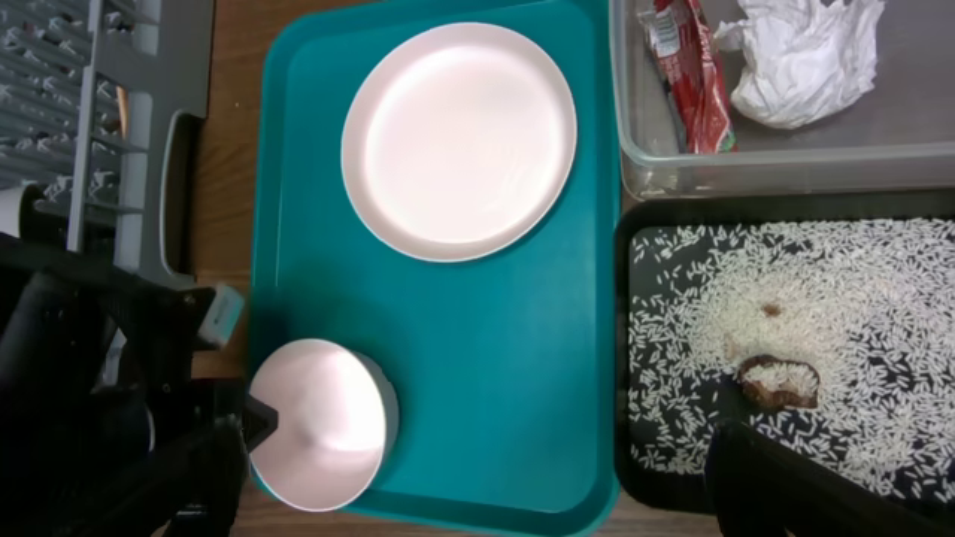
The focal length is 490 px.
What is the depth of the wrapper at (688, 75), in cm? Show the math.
Real size ≈ 3.6 cm
Endpoints: (667, 83), (720, 65)
Apparent size = √((720 - 667)² + (83 - 65)²) = 56 px
Depth = focal length × real size / apparent size = 490 × 3.6 / 56 = 31.5 cm
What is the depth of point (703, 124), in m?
0.318
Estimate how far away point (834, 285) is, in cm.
30.1
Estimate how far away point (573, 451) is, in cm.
33.6
